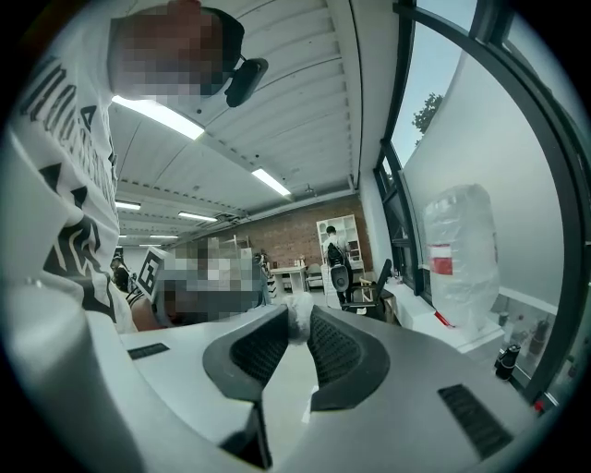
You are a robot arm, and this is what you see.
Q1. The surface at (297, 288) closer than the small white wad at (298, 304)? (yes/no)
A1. no

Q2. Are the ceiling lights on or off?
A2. On

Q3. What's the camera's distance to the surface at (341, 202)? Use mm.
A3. 3749 mm

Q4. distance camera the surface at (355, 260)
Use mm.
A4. 3443 mm

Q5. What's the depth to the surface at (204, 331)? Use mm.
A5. 53 mm

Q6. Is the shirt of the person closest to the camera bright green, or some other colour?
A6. White

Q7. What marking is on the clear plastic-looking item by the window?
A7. It has a red and white label on it.

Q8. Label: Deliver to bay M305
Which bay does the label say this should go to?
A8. Bay M305

